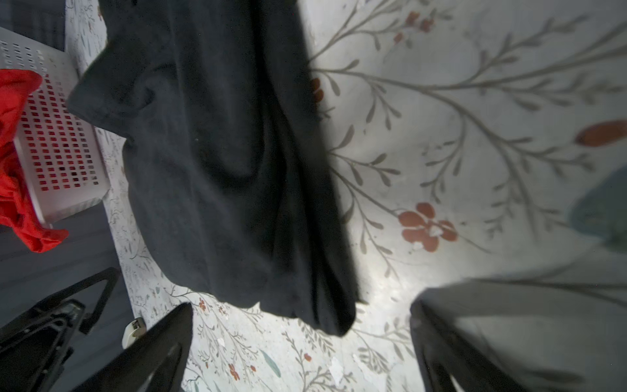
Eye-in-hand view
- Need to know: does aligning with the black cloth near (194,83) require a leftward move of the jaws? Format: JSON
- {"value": true}
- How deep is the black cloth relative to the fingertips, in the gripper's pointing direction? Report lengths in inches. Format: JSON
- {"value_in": 2.4}
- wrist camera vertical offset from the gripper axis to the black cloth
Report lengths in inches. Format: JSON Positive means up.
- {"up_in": 3.3}
